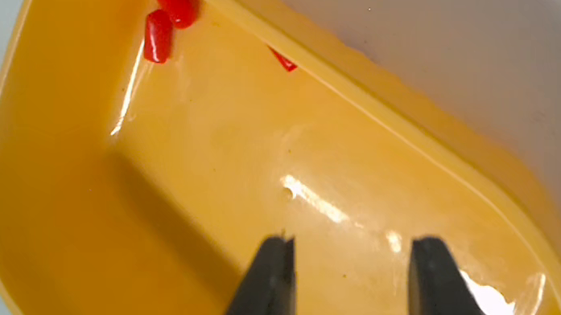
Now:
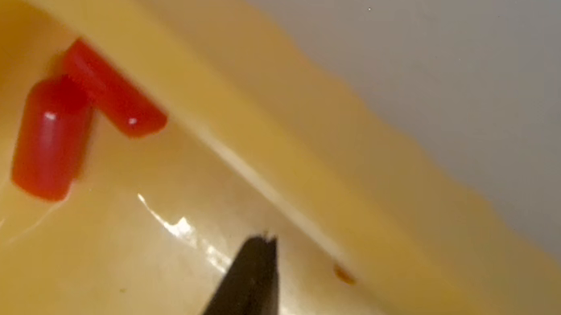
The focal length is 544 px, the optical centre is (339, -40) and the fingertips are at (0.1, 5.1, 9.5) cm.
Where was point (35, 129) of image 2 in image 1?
[150, 33]
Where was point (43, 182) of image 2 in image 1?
[156, 54]
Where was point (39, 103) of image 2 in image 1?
[150, 21]
